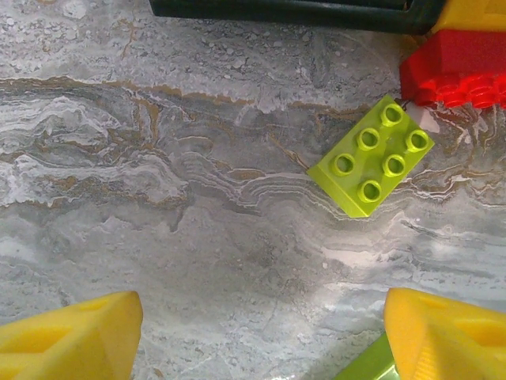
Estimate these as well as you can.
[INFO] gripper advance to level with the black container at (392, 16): 7.9 cm.
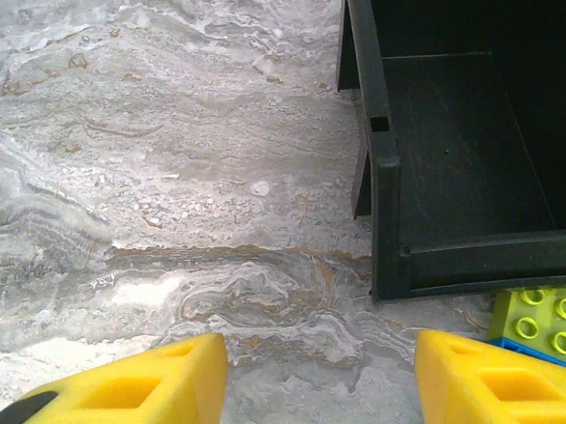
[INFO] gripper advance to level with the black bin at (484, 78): 19.6 cm.
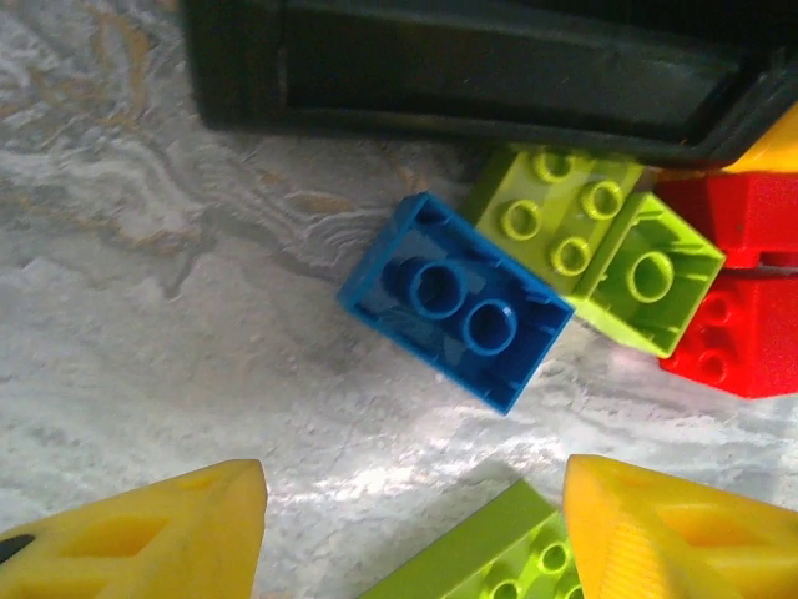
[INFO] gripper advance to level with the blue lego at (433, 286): 3.9 cm.
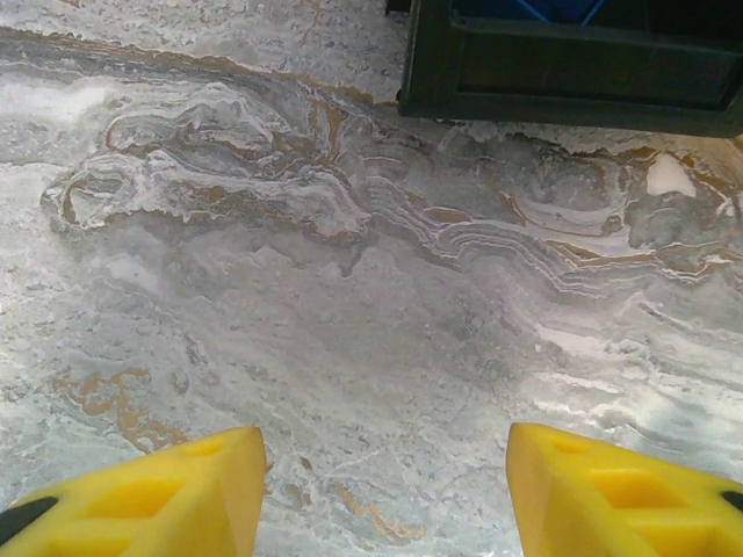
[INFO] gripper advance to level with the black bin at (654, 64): 8.4 cm.
